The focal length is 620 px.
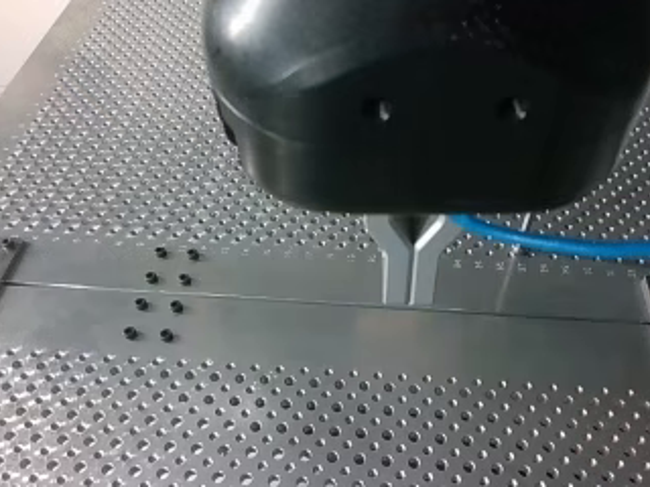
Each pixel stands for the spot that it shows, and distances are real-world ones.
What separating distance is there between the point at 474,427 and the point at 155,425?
241 millimetres

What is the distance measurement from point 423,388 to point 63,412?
27.7 centimetres

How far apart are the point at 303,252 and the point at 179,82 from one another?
32.0 cm

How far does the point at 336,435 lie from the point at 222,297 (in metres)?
0.16

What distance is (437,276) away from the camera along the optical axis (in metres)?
0.56

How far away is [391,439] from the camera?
1.499ft

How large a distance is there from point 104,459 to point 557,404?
343 mm

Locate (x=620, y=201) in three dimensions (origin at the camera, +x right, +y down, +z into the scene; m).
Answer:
(0.301, -0.043, 0.616)

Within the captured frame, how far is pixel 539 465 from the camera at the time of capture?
43.9 centimetres

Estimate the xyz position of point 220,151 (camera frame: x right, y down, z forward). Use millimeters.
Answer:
(-114, -101, 685)

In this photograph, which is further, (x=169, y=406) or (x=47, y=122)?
(x=47, y=122)

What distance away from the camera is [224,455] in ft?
1.51

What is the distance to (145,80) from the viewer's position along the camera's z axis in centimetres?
77.6

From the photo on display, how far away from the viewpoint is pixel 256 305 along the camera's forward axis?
0.54 m

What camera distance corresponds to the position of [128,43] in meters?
0.83

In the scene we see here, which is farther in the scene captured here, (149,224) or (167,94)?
(167,94)

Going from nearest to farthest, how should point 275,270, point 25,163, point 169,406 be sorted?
point 169,406
point 275,270
point 25,163

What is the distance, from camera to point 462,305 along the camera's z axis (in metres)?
0.54

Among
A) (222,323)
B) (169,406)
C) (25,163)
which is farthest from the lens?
(25,163)

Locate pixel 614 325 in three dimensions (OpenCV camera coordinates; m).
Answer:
(0.249, 0.071, 0.518)

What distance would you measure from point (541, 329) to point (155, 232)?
0.37 m

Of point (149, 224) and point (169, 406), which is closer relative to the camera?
point (169, 406)

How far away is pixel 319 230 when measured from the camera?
0.60 meters
